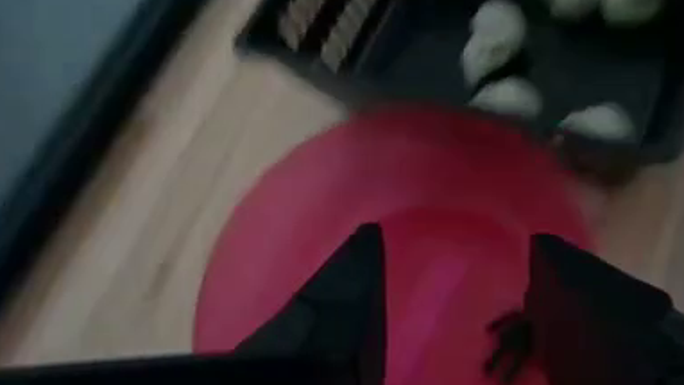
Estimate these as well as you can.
> Report the depth value at the point at 179,203. (Unit: mm) Reply in plain English.
The point at 179,203 sits 249 millimetres from the camera.
> Report the depth value at the point at 280,178. (Unit: mm) Reply in plain English.
The point at 280,178 sits 200 millimetres from the camera.
> Report the depth value at the point at 299,222. (Unit: mm) Reply in plain English.
The point at 299,222 sits 200 millimetres from the camera.
> Report the depth value at the point at 579,22. (Unit: mm) Reply in plain English.
The point at 579,22 sits 208 millimetres from the camera.
> Report the depth value at the point at 412,253. (Unit: mm) Reply in plain English.
The point at 412,253 sits 196 millimetres from the camera.
